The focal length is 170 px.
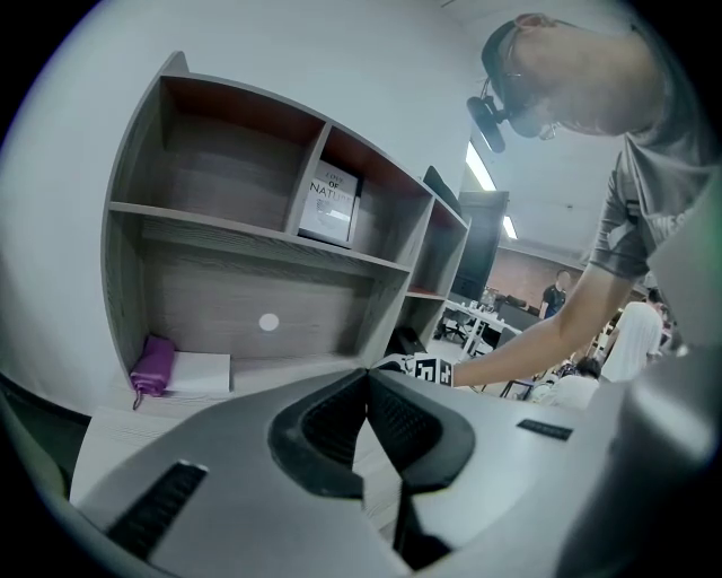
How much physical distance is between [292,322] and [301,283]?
112 millimetres

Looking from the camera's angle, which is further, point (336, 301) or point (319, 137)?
point (336, 301)

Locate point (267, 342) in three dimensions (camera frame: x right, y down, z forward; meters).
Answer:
(-0.258, 0.146, 0.418)

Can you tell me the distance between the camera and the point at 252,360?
395 millimetres

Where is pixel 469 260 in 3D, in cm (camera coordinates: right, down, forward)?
(66.0, -17.7, 94.6)

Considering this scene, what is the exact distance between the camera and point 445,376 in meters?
0.293

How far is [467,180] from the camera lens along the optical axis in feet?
7.637

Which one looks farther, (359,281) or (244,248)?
(359,281)

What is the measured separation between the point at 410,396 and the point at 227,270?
0.408 m

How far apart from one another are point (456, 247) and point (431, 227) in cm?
12.5

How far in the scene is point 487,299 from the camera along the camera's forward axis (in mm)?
2198

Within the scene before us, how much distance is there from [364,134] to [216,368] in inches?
27.49

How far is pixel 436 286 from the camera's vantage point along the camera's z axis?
0.643 metres

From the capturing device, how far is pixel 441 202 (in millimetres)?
424

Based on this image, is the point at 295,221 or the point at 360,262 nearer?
the point at 295,221

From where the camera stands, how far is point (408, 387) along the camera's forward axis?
0.082m

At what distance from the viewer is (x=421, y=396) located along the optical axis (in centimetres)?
7.1
